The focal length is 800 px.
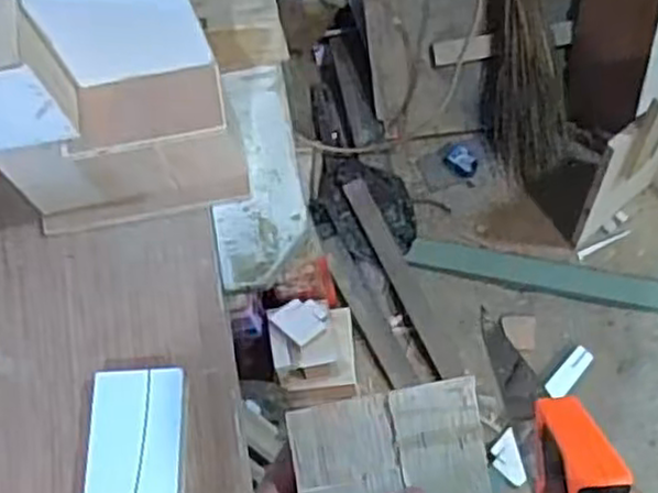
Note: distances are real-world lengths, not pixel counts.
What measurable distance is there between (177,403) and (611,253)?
1043 millimetres

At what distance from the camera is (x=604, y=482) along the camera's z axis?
31.1 centimetres

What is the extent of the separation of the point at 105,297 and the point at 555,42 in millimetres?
1062

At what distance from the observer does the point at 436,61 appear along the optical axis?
1.564 meters

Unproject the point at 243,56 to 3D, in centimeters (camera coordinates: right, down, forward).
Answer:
(-7.8, -18.3, 83.8)

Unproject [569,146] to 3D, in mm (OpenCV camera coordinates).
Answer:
(465, -190, 1521)

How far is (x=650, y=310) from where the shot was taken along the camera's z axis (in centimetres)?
143.5

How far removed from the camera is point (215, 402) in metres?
0.739

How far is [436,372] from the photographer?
1451 millimetres

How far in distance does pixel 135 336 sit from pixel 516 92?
39.78 inches

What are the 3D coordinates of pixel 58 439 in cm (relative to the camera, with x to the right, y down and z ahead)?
(-23.3, 17.2, 72.9)

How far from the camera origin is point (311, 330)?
135.2 centimetres

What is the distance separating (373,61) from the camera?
1.598 metres

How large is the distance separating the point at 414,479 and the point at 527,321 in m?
1.175

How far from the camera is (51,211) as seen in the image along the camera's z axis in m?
0.825

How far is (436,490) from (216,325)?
452 millimetres

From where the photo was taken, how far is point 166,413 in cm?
70.6
